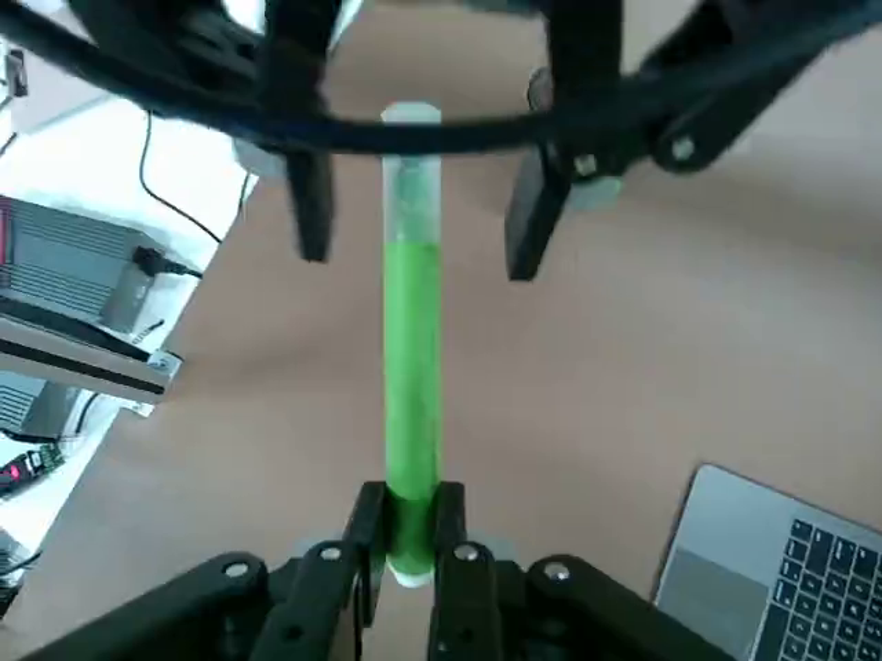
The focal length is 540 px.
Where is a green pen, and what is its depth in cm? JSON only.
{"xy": [414, 344], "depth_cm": 13.9}
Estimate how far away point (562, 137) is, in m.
0.110
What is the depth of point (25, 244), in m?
0.654
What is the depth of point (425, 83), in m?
0.688
